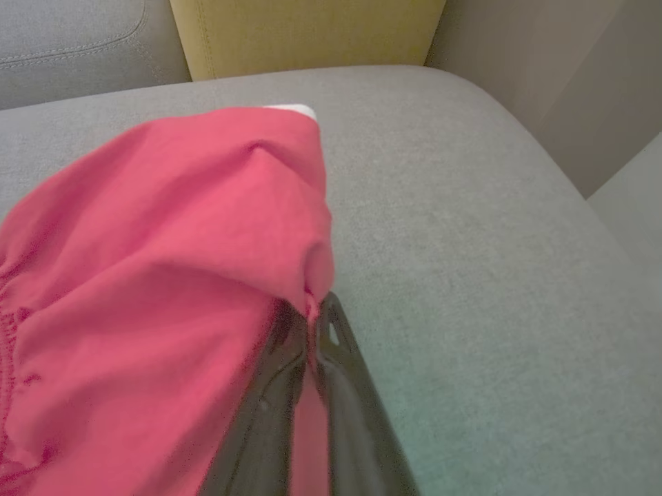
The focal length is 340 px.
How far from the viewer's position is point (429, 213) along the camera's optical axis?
23.3cm

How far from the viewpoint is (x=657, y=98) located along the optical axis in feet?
1.282

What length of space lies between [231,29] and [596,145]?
448 mm

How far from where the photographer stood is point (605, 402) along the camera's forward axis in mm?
178

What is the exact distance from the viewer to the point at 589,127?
0.406 m

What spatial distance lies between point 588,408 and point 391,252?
0.131 meters

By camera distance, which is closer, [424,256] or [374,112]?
[424,256]

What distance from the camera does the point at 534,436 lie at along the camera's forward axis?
0.538 feet

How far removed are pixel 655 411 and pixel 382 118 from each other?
25.8cm

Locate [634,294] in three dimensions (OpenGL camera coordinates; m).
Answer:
(0.192, -0.030, -0.221)

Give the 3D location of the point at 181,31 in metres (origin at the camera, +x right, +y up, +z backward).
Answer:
(-0.181, 0.263, -0.414)

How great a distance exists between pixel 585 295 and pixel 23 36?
582 mm

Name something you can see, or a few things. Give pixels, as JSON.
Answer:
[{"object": "garment", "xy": [155, 262]}]

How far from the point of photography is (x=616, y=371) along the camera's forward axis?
0.188 m

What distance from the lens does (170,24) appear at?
1.421 ft

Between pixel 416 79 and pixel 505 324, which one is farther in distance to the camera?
pixel 416 79

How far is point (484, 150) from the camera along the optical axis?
283 millimetres

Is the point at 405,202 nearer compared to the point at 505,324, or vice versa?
the point at 505,324
